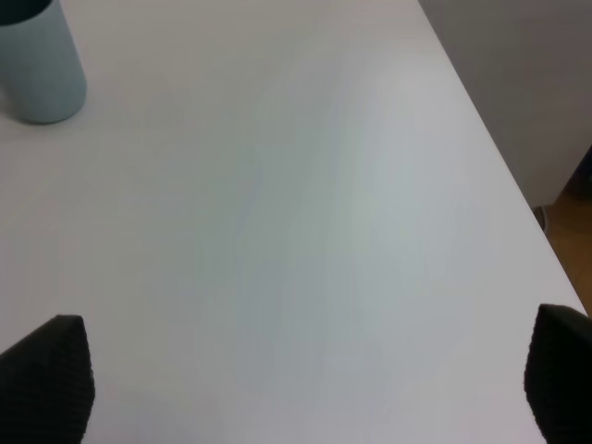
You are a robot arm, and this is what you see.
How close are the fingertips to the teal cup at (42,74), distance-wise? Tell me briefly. 0.386 metres, roughly.
